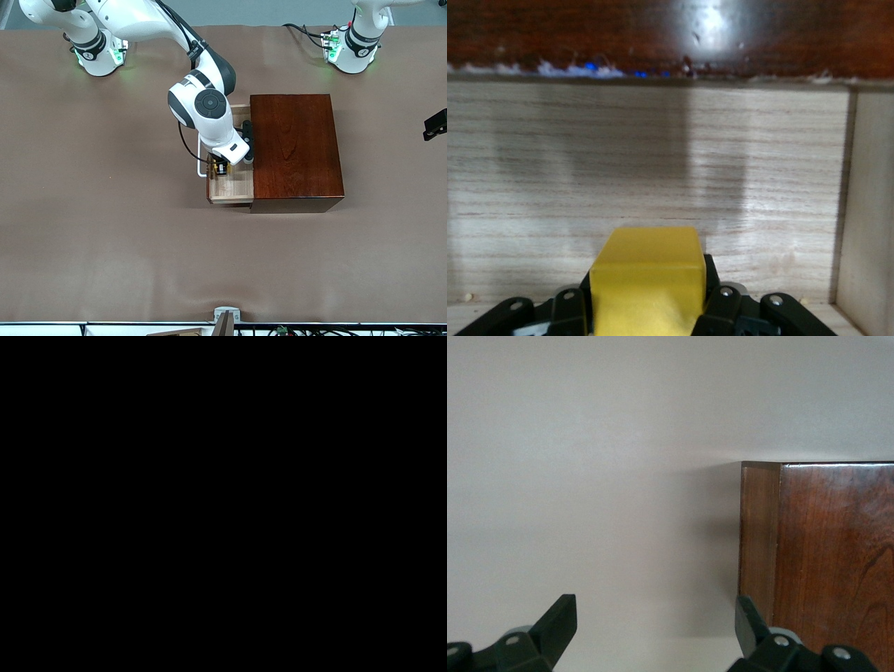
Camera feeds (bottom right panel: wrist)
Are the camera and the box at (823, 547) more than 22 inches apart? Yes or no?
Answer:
No
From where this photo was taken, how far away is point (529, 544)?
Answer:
Approx. 23.4 inches
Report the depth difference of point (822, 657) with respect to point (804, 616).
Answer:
Approx. -11.7 inches
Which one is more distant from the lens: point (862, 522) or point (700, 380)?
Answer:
Point (700, 380)
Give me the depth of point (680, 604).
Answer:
Approx. 24.4 inches
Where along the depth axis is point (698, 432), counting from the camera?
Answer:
Approx. 21.8 inches
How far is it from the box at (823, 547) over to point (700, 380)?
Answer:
Approx. 14.9 inches
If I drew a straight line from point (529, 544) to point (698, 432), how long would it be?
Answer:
Approx. 17.3 inches
